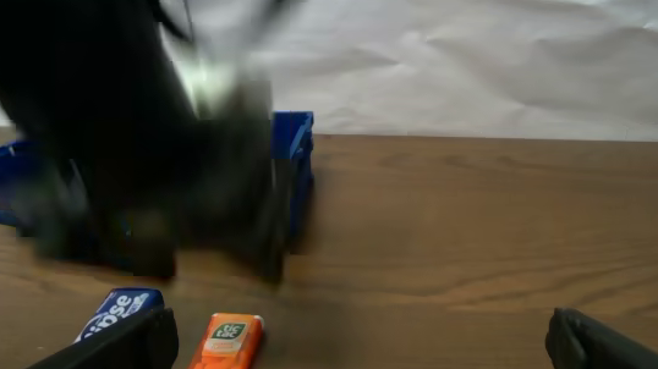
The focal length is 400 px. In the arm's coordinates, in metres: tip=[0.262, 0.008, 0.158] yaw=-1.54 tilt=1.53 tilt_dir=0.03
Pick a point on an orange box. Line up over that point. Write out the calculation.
Orange box: pixel (225, 354)
Where the gripper would land: below the image
Gap right in the image: about -0.096 m
Gap up in the image: about 0.098 m
Image right, in the arm's axes = (cos(yaw), sin(yaw)) = (cos(-1.54), sin(-1.54)) = (0.031, -1.000)
Image up, in the arm's axes = (-sin(yaw), cos(yaw)) = (1.000, 0.031)
Move = gap right * image right + gap up * image up = -0.096 * (0.031, -1.000) + 0.098 * (1.000, 0.031) = (0.095, 0.099) m
Goal = tip + move = (0.262, 0.008) + (0.095, 0.099) = (0.357, 0.107) m
Length of the move = sqrt(0.095^2 + 0.099^2) = 0.137 m
Lined up to begin with (within 0.02 m)? 0.137 >= 0.02, so no
